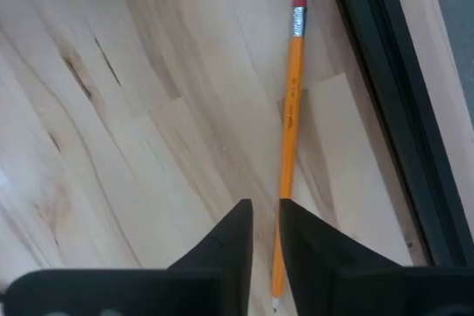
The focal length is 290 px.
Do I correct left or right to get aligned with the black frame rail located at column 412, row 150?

right

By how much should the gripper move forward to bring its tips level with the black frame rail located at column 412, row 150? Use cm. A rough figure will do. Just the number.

5

